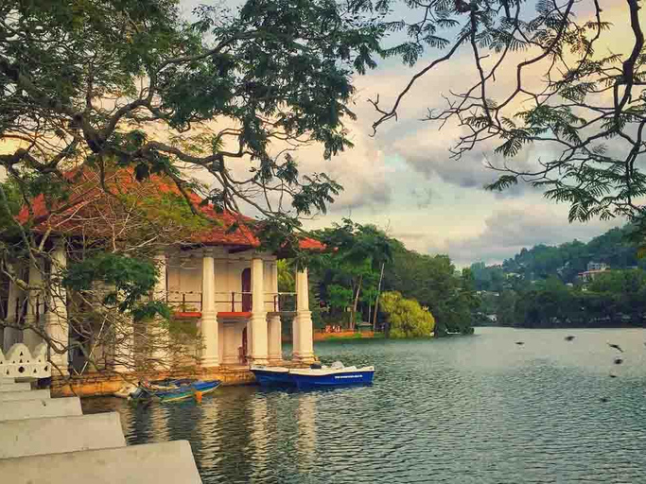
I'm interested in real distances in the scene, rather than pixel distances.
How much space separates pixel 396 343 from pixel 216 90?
237ft

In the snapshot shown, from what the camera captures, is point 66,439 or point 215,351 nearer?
point 66,439

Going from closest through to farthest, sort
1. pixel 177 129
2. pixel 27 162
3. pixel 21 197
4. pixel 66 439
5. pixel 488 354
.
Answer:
pixel 66 439 → pixel 177 129 → pixel 27 162 → pixel 21 197 → pixel 488 354

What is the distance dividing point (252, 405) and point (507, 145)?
22521 millimetres

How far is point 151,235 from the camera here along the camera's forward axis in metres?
24.9

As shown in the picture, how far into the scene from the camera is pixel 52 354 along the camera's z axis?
26262 millimetres

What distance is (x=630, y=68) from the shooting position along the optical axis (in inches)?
181

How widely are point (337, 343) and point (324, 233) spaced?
7235 centimetres

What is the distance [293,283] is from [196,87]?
65.9 meters

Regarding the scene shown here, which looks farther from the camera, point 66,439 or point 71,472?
point 66,439

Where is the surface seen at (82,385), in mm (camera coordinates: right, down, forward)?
(-10053, 5996, 28249)

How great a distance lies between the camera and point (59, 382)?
27.0 m

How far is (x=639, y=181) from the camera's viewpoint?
236 inches

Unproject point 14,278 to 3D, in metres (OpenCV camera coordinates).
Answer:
(-4.54, 0.54, 9.93)

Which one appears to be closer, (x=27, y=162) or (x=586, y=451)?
(x=27, y=162)

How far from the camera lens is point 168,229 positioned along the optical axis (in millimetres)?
21859

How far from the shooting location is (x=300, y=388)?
103 feet

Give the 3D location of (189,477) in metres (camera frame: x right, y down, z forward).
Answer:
(-1.01, 1.78, 5.10)

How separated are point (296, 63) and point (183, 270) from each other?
28541mm

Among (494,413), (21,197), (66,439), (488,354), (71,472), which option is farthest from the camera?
(488,354)

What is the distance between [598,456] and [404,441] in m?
5.02

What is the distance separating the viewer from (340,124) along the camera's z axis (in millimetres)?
8166

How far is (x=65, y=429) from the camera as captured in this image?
6.48 metres
